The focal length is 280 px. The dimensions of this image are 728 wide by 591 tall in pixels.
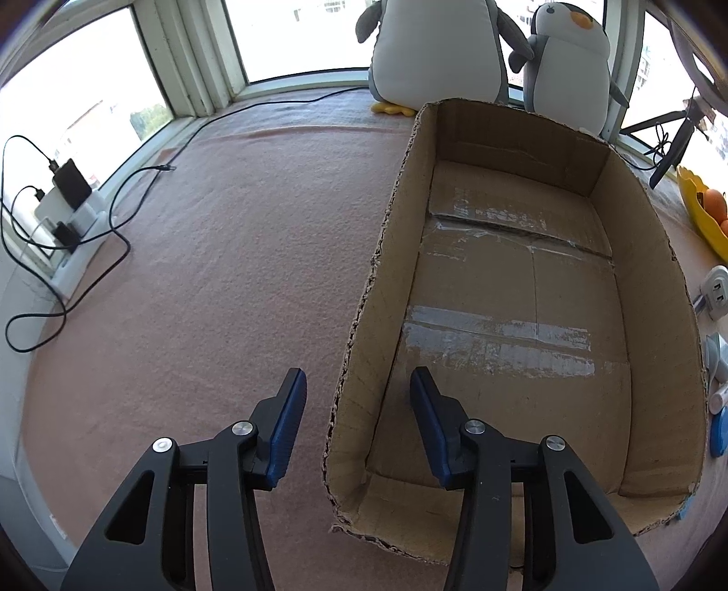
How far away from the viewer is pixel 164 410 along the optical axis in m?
0.14

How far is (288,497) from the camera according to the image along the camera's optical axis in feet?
0.36

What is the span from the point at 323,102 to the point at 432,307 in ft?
1.21

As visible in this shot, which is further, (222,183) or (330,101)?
(330,101)

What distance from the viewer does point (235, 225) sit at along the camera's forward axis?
8.18 inches

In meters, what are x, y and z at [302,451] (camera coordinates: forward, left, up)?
(0.122, 0.028, -0.073)

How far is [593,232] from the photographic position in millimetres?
162

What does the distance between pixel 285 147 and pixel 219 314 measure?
202 millimetres

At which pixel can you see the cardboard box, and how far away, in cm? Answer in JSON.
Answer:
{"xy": [510, 318], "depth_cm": 14.0}

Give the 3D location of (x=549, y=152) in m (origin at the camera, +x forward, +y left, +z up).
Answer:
(0.172, -0.163, 0.129)

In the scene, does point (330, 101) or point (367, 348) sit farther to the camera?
point (330, 101)

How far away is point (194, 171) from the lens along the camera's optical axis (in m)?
0.28

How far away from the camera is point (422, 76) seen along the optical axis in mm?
237

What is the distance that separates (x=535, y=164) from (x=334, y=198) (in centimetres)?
18.0

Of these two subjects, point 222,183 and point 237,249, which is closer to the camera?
point 237,249

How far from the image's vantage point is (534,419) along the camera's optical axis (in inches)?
4.42

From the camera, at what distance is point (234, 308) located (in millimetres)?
168
